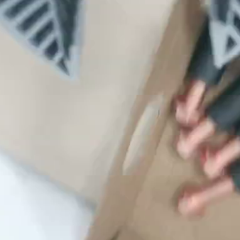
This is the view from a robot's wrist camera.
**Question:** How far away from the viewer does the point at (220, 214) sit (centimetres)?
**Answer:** 22.2 centimetres

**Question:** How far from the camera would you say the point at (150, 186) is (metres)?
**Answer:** 0.237 metres

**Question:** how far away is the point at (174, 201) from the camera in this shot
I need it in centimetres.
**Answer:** 23.3 centimetres

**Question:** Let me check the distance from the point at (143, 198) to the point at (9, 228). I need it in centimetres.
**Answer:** 12.2 centimetres

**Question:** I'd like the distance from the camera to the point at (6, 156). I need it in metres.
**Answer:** 0.290 metres

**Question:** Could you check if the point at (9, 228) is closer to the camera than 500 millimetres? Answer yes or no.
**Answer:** yes

